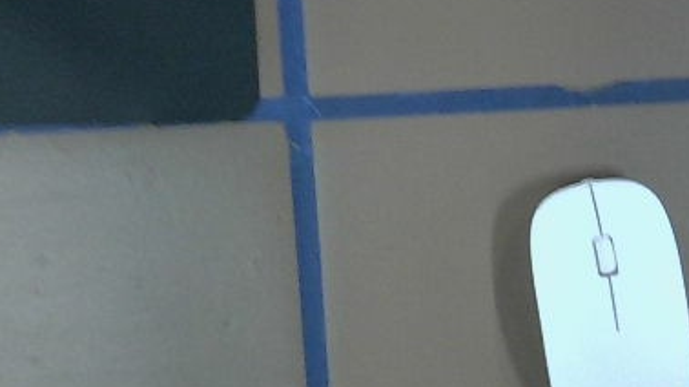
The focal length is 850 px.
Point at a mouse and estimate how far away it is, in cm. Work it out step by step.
Location: (604, 252)
Opposite edges: (541, 319), (686, 295)
Size in pixels = sqrt((686 - 541)^2 + (319 - 295)^2) = 147 px
Physical size: about 5.7 cm
Distance = focal length * physical size / size in pixels = 850 * 5.7 / 147 = 33.0 cm
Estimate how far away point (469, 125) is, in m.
0.337
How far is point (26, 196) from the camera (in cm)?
34.6
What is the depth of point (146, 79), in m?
0.333
